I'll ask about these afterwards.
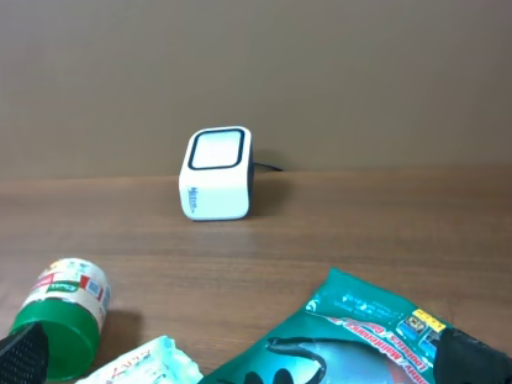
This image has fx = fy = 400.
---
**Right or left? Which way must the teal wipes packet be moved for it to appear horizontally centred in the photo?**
left

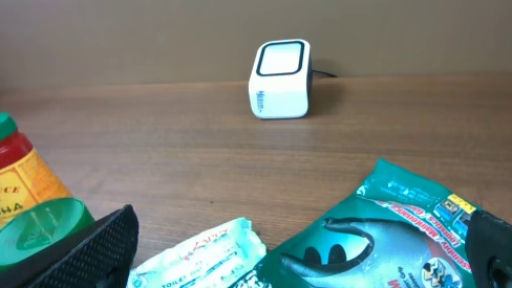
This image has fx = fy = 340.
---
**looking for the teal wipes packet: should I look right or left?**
right

